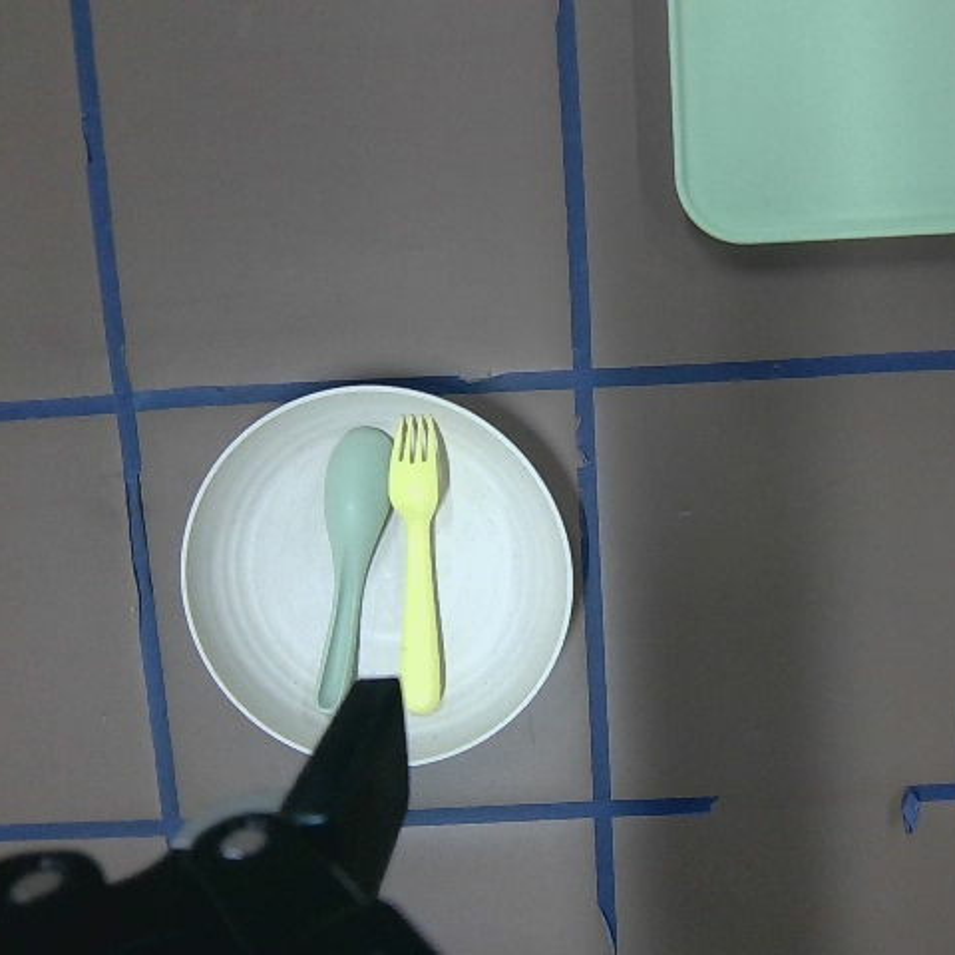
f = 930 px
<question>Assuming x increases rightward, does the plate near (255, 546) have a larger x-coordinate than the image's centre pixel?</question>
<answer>no</answer>
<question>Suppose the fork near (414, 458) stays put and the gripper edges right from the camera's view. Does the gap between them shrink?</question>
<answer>no</answer>
